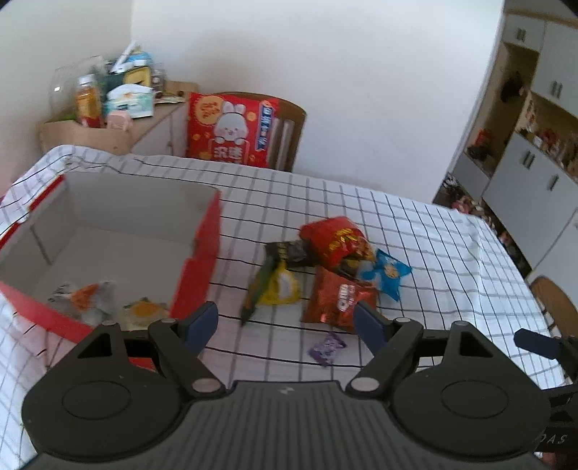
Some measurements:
pixel [86, 248] depth value (m) ... 0.344
depth reading for pixel [362, 316] (m) ... 0.124
pixel [316, 128] z-depth (m) ... 1.122
pixel [415, 94] distance from viewpoint (m) ... 0.973
